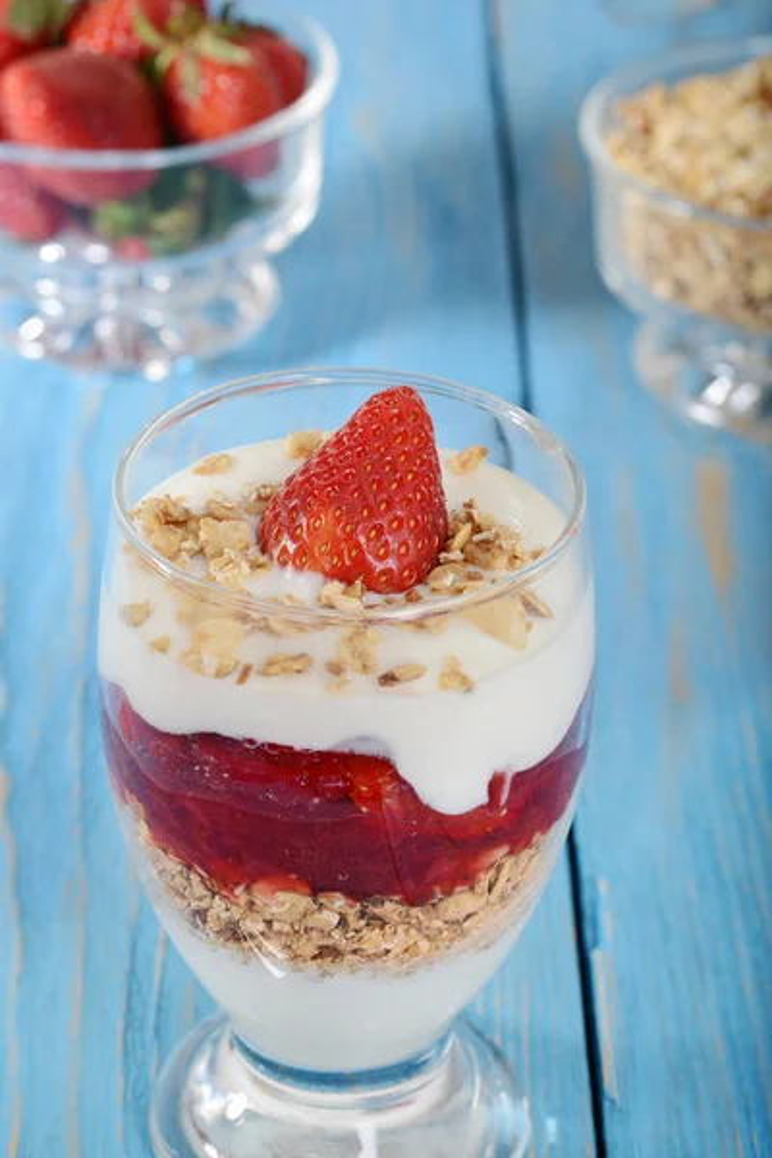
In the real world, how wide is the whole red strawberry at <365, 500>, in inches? My estimate is 1.2 in.
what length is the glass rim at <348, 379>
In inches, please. around 3.2 in
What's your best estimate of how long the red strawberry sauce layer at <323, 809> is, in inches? It comes to about 2.7 in.
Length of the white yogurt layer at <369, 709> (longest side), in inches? That's around 3.0 in.
